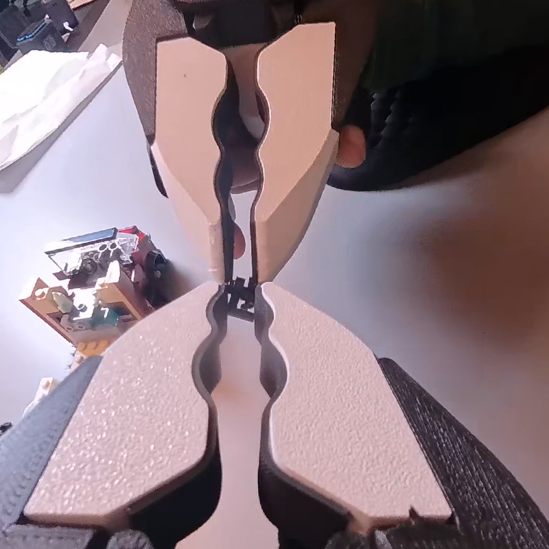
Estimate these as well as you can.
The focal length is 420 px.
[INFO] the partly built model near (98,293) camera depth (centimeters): 23
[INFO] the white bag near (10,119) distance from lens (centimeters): 48
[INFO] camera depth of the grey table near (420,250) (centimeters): 26
